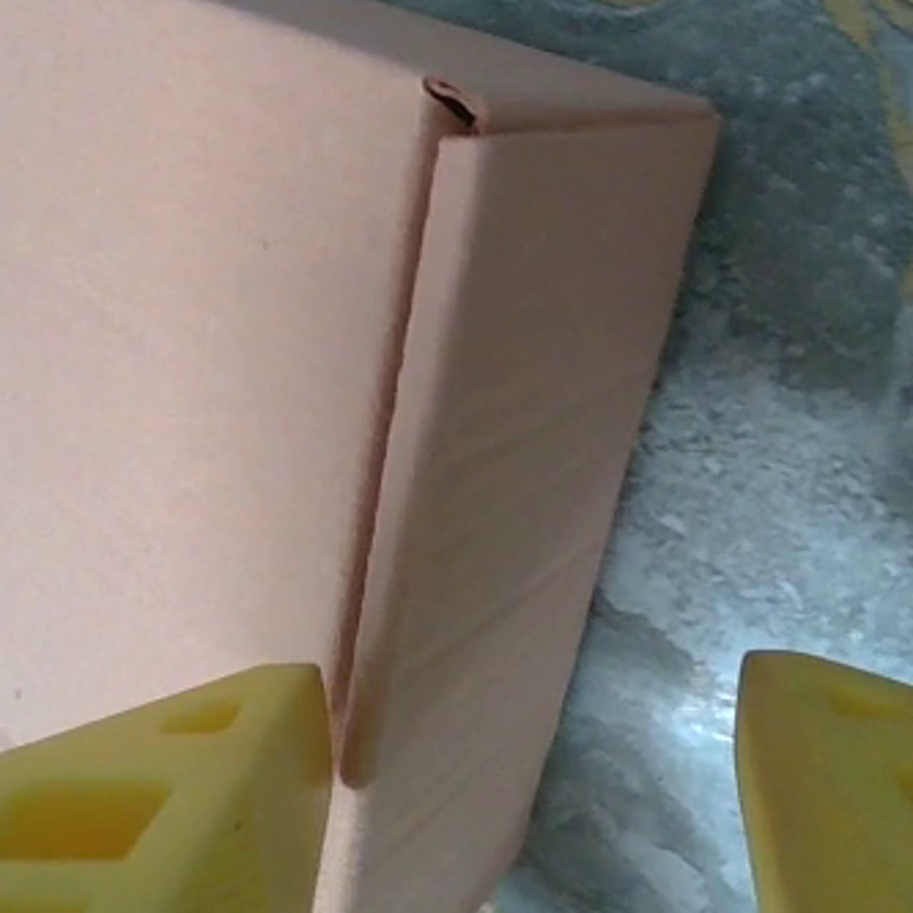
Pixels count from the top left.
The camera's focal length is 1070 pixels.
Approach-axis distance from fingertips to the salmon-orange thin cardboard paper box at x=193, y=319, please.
0.023 meters along the approach axis.
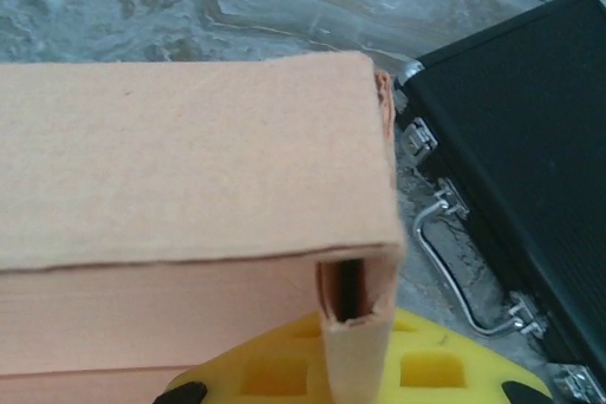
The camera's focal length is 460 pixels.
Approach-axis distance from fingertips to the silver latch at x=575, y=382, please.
0.138 meters along the approach axis.
